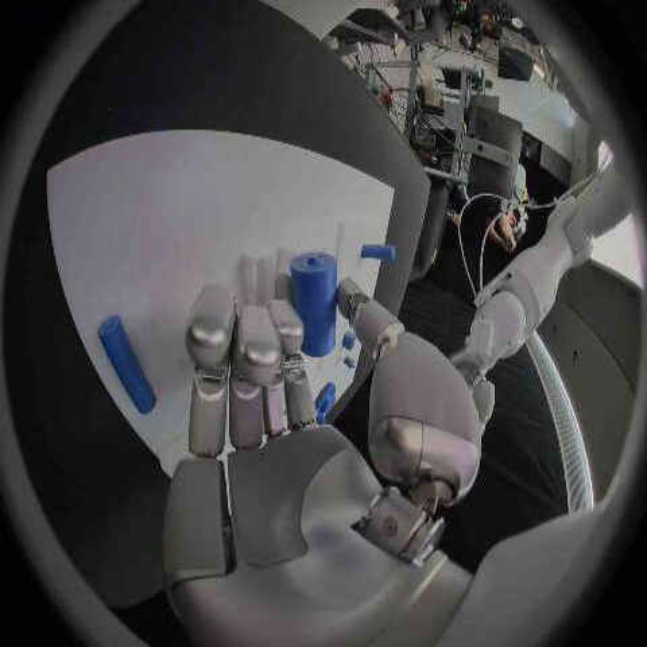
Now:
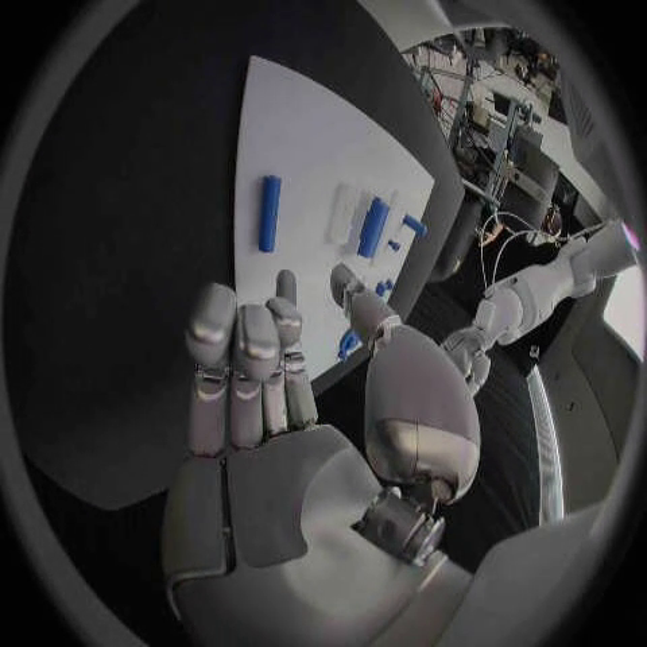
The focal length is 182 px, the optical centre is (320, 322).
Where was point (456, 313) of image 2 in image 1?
[443, 301]
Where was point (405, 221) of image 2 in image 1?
[363, 254]
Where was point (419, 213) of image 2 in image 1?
[381, 236]
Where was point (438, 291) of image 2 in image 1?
[422, 284]
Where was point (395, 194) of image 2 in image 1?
[342, 229]
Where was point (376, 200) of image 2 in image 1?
[305, 265]
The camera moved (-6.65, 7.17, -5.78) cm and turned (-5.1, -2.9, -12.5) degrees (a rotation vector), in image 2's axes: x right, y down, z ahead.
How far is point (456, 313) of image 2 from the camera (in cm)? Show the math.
In image 1: (443, 301)
Lens distortion: too large to triangulate
Estimated depth ≈ 220.4 cm
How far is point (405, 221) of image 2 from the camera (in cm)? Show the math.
In image 1: (363, 254)
Lens distortion: too large to triangulate
Estimated depth ≈ 30.4 cm
